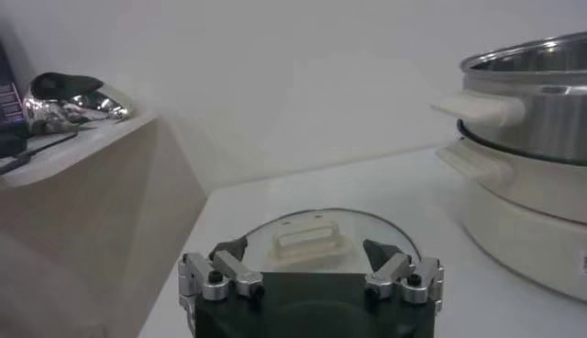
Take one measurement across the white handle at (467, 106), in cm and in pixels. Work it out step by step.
Real size ≈ 7.9 cm
Edges: (437, 102), (524, 115)
Apparent size = √((524 - 437)² + (115 - 102)²) = 88 px
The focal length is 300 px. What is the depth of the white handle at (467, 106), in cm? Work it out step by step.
Depth = focal length · real size / apparent size = 300 · 7.9 / 88 = 26.9 cm
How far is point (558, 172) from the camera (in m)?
0.250
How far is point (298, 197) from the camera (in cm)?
58.5
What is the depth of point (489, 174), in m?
0.290
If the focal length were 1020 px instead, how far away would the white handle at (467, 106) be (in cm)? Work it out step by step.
Depth = focal length · real size / apparent size = 1020 · 7.9 / 88 = 91.6 cm
